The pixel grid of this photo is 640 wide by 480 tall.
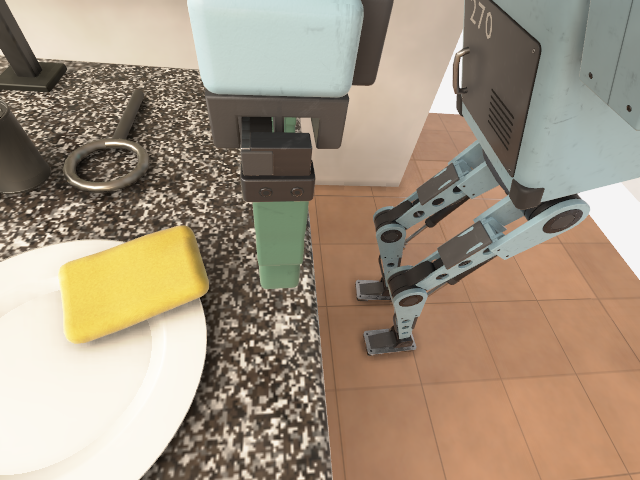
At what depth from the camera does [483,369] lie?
1268 millimetres

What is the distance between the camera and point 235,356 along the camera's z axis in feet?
1.04

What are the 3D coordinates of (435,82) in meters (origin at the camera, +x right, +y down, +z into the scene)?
(0.484, -0.660, 1.383)

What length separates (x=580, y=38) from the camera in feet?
1.21

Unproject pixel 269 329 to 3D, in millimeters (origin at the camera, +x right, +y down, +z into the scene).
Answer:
(-52, 92, 339)

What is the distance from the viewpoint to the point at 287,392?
0.998ft

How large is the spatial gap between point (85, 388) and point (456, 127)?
2.50m

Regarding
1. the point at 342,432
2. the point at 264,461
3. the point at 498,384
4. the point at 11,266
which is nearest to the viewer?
the point at 264,461

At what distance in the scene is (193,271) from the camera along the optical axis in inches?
12.41

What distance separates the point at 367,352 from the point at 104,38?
1.46 metres

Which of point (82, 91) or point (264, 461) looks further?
point (82, 91)

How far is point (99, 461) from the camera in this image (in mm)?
246

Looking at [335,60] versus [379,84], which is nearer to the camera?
[335,60]

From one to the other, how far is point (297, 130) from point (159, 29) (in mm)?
954

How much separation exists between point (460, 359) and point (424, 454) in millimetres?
375

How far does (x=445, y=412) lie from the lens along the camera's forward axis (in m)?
1.16

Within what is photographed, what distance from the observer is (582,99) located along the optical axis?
0.43 m

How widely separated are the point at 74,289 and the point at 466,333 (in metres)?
1.38

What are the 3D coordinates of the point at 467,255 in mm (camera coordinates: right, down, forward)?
(346, 36, 775)

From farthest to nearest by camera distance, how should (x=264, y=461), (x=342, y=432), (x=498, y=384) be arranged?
(x=498, y=384), (x=342, y=432), (x=264, y=461)

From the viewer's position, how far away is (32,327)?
30.9 centimetres

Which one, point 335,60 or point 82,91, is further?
point 82,91

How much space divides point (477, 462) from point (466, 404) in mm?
173
